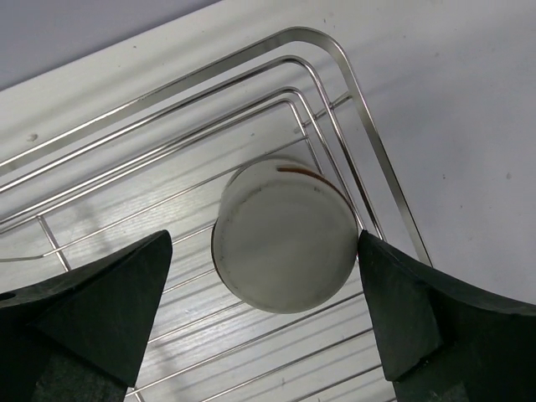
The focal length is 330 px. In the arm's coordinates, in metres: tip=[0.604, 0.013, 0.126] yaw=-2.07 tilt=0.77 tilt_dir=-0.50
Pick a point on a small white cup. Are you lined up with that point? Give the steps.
Small white cup: pixel (286, 234)
Where the gripper would land, going straight down: (262, 240)
Gap right in the picture ≈ 0.010 m
Gap up in the picture ≈ 0.005 m
Picture right, in the arm's axes = (cos(yaw), sin(yaw)) = (cos(-2.07), sin(-2.07)) = (-0.479, -0.878)
Picture up, in the arm's axes = (-sin(yaw), cos(yaw)) = (0.878, -0.479)
Move = gap right * picture right + gap up * picture up = 0.010 * (-0.479, -0.878) + 0.005 * (0.878, -0.479) = (0.000, -0.011) m
Goal = tip + move = (0.604, 0.013) + (0.000, -0.011) = (0.604, 0.002) m
Distance to move = sqrt(0.000^2 + (-0.011)^2) = 0.011 m
Lined up (within 0.02 m)? 0.011 < 0.02, so yes
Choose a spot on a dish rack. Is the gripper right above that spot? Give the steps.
Dish rack: pixel (146, 167)
Where the gripper would land, going straight down: (262, 240)
Gap right in the picture ≈ -0.092 m
Gap up in the picture ≈ 0.032 m
Picture right, in the arm's axes = (cos(yaw), sin(yaw)) = (cos(-2.07), sin(-2.07)) = (-0.479, -0.878)
Picture up, in the arm's axes = (-sin(yaw), cos(yaw)) = (0.878, -0.479)
Move = gap right * picture right + gap up * picture up = -0.092 * (-0.479, -0.878) + 0.032 * (0.878, -0.479) = (0.072, 0.065) m
Goal = tip + move = (0.604, 0.013) + (0.072, 0.065) = (0.676, 0.078) m
Distance to move = sqrt(0.072^2 + 0.065^2) = 0.097 m
Lined up (within 0.02 m)? 0.097 >= 0.02, so no
